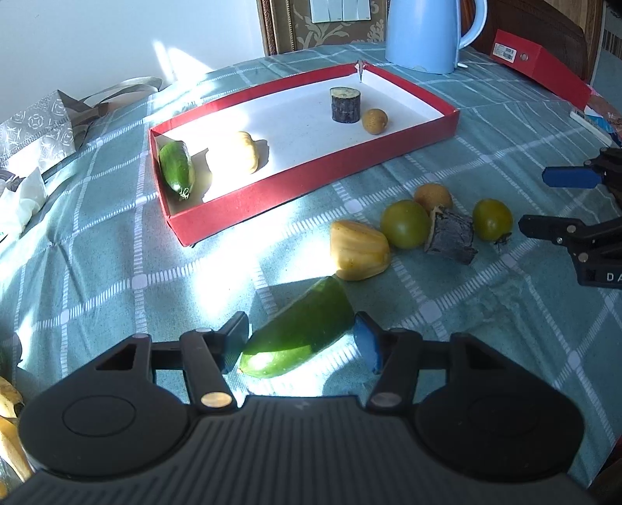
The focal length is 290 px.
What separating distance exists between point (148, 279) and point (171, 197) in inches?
2.95

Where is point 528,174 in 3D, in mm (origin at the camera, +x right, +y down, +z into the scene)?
(261, -83, 251)

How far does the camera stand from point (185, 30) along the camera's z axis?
523 mm

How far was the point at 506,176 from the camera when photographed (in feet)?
0.811

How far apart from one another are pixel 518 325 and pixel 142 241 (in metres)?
0.301

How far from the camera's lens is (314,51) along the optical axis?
526 millimetres

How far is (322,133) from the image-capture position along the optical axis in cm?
29.9

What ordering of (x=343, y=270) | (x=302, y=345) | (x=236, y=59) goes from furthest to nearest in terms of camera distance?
(x=236, y=59)
(x=343, y=270)
(x=302, y=345)

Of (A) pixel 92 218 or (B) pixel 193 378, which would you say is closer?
(B) pixel 193 378

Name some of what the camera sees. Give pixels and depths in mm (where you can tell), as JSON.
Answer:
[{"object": "dark cylinder", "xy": [345, 105], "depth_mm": 291}, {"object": "cucumber", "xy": [177, 169], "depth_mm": 231}, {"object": "red tray", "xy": [304, 173], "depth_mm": 221}, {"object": "red box", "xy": [540, 66]}, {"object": "brown fruit", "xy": [374, 121], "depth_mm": 276}, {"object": "dark chunk", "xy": [451, 237], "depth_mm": 173}]

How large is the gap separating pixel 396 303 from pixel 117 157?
0.386 metres

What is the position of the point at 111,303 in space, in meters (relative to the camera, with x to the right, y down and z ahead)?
(-0.147, 0.044, 0.186)

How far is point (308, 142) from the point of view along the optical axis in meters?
0.289

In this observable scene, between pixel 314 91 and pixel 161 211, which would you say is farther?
pixel 314 91

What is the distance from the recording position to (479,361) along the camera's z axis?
0.074 meters

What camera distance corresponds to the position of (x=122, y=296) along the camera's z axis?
189 mm

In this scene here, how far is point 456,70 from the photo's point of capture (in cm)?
46.4

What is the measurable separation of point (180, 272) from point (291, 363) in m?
0.118
